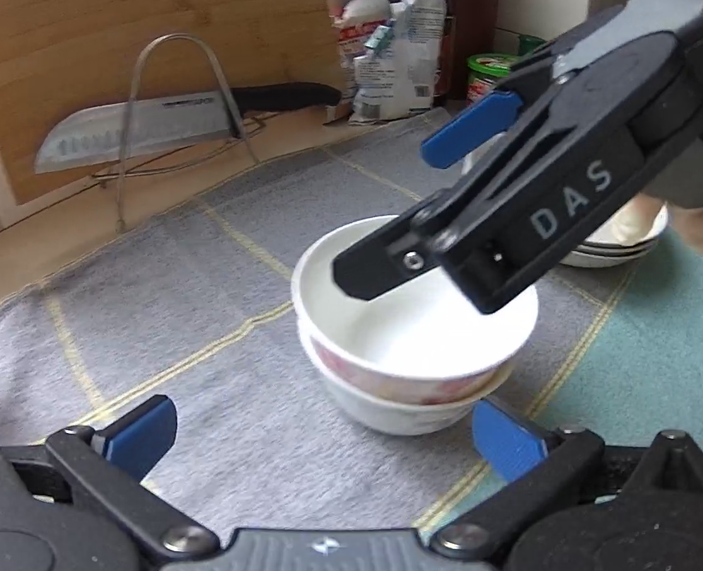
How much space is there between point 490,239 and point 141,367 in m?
0.227

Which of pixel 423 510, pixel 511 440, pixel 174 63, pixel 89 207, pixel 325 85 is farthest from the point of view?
pixel 325 85

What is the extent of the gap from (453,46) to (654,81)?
20.64 inches

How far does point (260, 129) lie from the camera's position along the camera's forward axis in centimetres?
41.7

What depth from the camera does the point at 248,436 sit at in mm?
226

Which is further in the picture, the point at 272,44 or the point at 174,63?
the point at 272,44

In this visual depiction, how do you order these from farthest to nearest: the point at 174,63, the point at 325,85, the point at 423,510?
the point at 325,85, the point at 174,63, the point at 423,510

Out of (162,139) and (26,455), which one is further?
(162,139)

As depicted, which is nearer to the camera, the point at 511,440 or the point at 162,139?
the point at 511,440

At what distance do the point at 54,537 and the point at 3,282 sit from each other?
35.5cm

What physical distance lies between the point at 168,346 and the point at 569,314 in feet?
0.863

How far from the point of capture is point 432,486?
0.209 metres

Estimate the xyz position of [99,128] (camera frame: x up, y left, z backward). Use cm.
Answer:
(12.5, 19.7, -31.8)

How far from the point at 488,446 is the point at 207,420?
160 mm

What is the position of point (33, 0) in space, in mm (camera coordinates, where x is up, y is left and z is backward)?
(225, 245, -254)

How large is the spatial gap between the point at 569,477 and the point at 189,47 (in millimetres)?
410

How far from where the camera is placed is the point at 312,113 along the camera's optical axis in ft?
1.803

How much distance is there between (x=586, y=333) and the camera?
0.287 meters

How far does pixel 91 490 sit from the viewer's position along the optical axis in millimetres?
69

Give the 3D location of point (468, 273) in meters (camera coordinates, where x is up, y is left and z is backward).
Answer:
(0.003, -0.025, -0.099)

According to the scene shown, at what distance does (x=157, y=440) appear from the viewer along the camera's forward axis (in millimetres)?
115

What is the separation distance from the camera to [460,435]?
231 mm

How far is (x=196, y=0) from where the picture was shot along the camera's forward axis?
0.347 m
